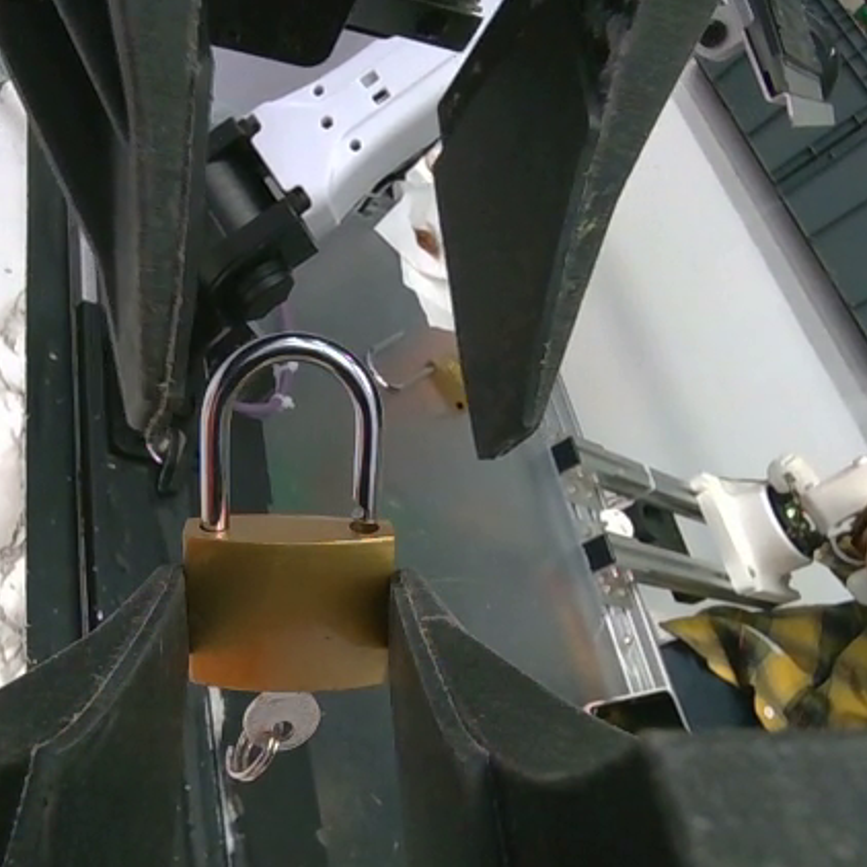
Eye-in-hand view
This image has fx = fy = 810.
From this view, does the brass padlock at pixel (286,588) appear wider than 0.01 metres? Return JSON.
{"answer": true}

which way must the key travel sideways to end up centred in the photo? Return JSON.
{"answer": "right"}

